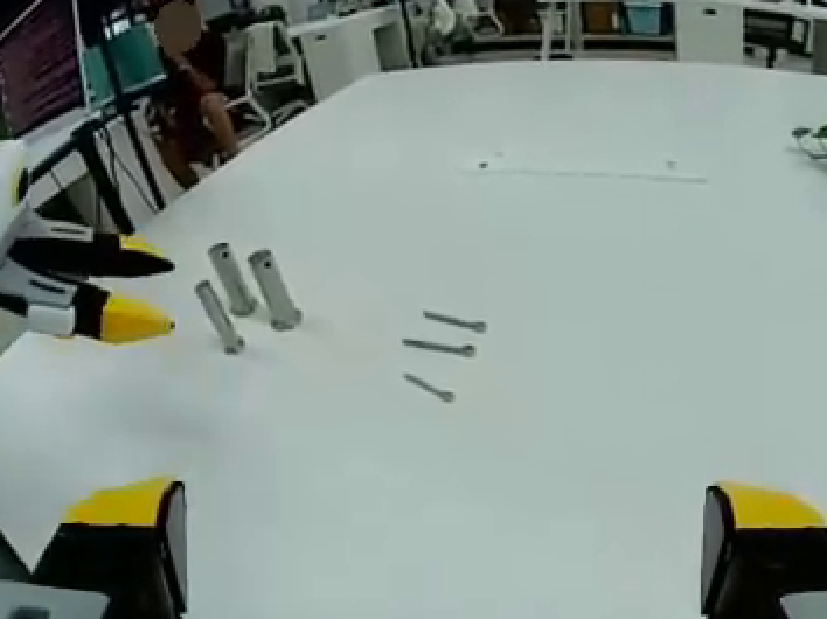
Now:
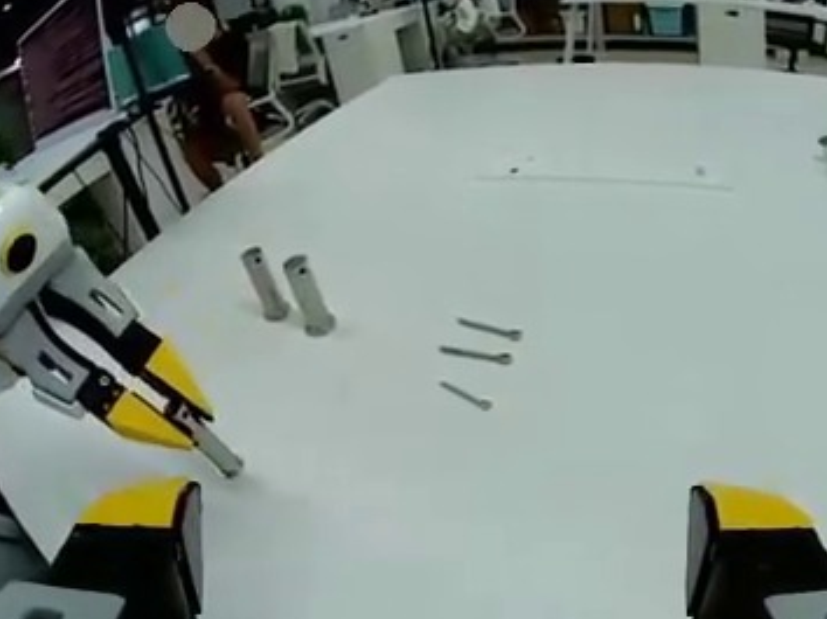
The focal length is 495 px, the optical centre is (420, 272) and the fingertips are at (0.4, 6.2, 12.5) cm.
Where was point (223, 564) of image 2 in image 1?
[206, 563]
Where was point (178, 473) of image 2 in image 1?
[158, 472]
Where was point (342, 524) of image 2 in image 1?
[310, 521]
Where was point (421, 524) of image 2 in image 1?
[387, 520]
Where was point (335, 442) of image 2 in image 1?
[301, 438]
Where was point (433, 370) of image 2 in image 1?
[397, 363]
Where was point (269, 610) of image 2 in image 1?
[244, 610]
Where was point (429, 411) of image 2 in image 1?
[395, 406]
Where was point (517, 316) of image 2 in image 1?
[483, 310]
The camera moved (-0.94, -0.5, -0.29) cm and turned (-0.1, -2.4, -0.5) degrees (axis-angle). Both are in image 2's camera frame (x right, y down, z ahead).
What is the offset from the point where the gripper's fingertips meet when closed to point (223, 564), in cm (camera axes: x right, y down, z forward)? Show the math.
Match in image 1: (206, 563)
Lens distortion: too large to triangulate
Estimated depth ≈ 23.2 cm
Right of the camera ≈ -11.4 cm
Down from the camera ≈ 16.8 cm
Offset = (right, down, depth) − fingertips = (-11.4, 16.8, 23.2) − (0.4, 6.2, 12.5) = (-11.8, 10.6, 10.7) cm
Between the fingers? no
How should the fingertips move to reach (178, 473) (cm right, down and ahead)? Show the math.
Match in image 1: (158, 472)
Lens distortion: too large to triangulate
Estimated depth ≈ 29.4 cm
Right of the camera ≈ -16.8 cm
Down from the camera ≈ 14.0 cm
Offset = (right, down, depth) − fingertips = (-16.8, 14.0, 29.4) − (0.4, 6.2, 12.5) = (-17.2, 7.8, 16.9) cm
Between the fingers? no
